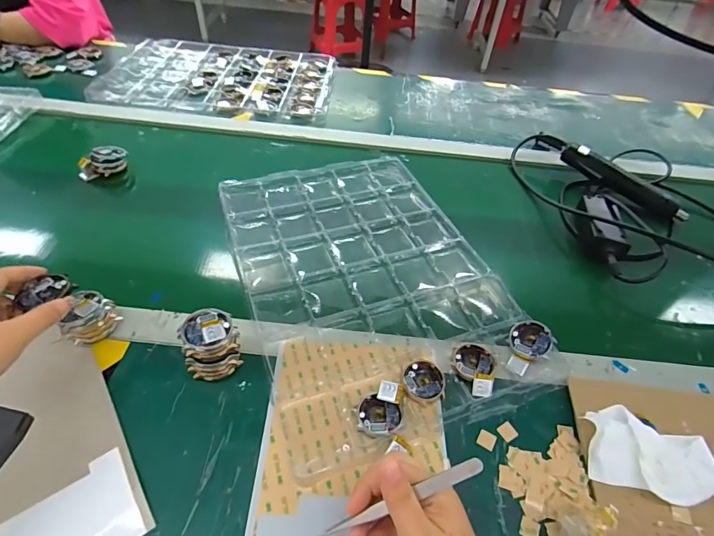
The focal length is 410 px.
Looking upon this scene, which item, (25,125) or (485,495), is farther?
(25,125)

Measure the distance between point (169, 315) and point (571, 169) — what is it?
0.693 metres

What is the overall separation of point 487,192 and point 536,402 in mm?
374

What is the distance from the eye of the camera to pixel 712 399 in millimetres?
430

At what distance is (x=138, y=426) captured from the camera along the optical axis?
376 millimetres

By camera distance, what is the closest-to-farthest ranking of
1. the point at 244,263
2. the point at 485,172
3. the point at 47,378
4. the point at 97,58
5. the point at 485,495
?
the point at 485,495 < the point at 47,378 < the point at 244,263 < the point at 485,172 < the point at 97,58

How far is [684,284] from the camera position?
21.85 inches

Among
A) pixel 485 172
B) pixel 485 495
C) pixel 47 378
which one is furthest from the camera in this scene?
pixel 485 172

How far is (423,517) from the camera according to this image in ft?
0.884

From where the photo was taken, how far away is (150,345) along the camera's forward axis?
1.431ft

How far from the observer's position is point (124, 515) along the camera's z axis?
32.8 cm

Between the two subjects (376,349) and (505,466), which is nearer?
(505,466)

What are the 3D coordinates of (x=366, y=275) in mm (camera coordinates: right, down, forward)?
(12, 9, 526)

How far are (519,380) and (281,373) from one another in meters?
0.246

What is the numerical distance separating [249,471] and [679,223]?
712mm

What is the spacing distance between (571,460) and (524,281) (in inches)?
10.47

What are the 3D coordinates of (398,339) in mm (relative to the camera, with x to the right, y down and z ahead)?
(47, 80, 454)

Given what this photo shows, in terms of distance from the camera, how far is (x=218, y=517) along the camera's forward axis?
0.332 m

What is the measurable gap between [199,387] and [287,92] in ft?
2.107

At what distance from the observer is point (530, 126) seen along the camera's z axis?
2.739ft

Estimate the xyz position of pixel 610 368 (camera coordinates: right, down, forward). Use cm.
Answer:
(28.0, 11.1, 44.2)

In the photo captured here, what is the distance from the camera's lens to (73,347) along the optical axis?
0.421 m

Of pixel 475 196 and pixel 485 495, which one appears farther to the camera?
pixel 475 196
